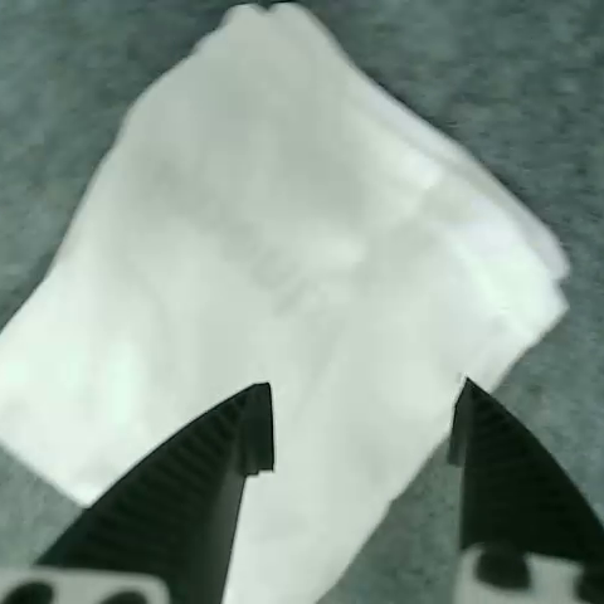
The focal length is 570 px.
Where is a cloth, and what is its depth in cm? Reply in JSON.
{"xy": [278, 229], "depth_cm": 20.2}
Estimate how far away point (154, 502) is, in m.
0.092
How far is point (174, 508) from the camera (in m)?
0.092
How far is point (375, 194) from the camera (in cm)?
19.5
